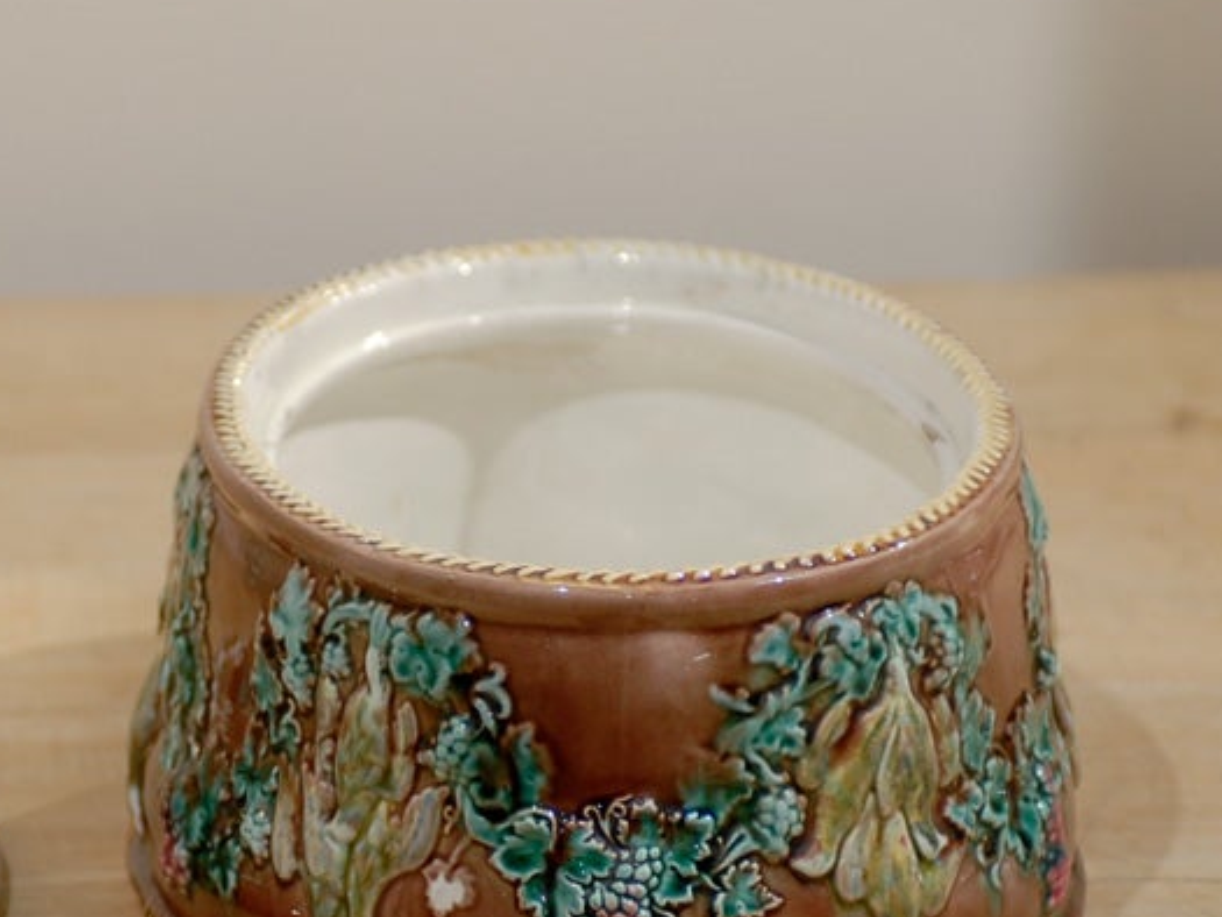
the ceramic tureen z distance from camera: 1.014 meters
